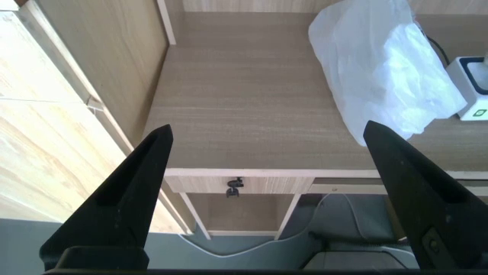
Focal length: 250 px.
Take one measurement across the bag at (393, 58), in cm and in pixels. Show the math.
Actual size ≈ 16.9 cm
Edge pixels: (333, 94), (426, 39)
Size in the image = sqrt((426 - 333)^2 + (94 - 39)^2) = 108 px
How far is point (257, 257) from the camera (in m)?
1.000
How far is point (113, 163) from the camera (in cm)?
49.2
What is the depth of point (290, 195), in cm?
67.1
